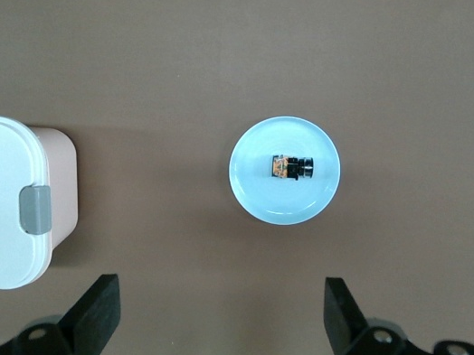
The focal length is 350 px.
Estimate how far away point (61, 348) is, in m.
0.102
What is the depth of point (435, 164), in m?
0.597
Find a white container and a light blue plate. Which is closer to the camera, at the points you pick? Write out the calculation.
White container: pixel (15, 168), depth: about 45.1 cm
Light blue plate: pixel (280, 201), depth: about 60.6 cm
Comparison: 45.1 < 60.6
Closer to the camera: white container
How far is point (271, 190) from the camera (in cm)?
60.4
